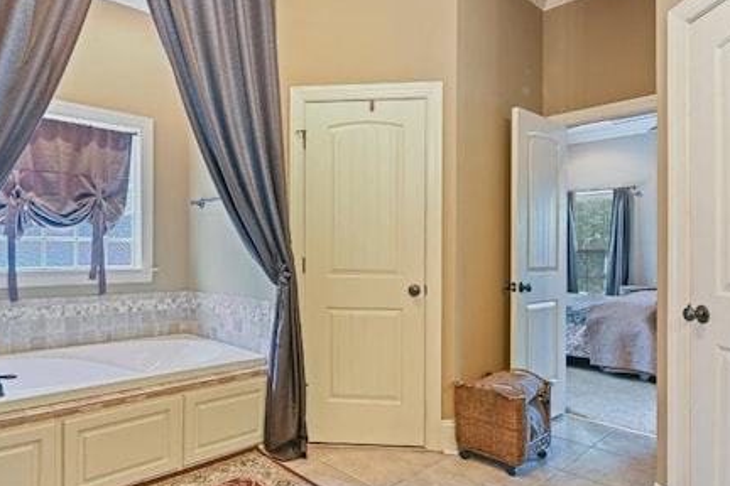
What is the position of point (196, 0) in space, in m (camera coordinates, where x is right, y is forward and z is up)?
(-0.86, 2.47, 1.23)

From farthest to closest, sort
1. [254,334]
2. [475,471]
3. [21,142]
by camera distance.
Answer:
[254,334] > [475,471] > [21,142]

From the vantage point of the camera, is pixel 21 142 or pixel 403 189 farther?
pixel 403 189

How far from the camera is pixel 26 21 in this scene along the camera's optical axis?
1836mm

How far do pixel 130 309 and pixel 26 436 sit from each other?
1.56 meters

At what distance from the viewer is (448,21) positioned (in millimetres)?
2920

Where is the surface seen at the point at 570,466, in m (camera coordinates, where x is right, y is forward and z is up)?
(1.07, 2.72, -1.19)

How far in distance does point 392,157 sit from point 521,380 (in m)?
1.43

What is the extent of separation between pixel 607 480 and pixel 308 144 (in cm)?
234

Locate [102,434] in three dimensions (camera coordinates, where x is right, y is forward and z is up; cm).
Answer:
(-118, 206, -86)

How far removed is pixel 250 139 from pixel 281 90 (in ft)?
1.39

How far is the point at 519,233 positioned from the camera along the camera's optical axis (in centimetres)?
318

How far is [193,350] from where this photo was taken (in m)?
3.21

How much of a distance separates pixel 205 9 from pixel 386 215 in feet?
4.74

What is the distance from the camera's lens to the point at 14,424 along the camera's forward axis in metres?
1.80

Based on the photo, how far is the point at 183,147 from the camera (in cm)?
368

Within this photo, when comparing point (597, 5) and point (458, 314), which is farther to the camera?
point (597, 5)

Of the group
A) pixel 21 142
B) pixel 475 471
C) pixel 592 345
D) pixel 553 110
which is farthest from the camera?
pixel 592 345

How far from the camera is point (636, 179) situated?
724 centimetres

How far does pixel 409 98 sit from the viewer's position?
288 centimetres

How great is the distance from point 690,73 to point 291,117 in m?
1.83

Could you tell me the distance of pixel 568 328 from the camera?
17.0 ft
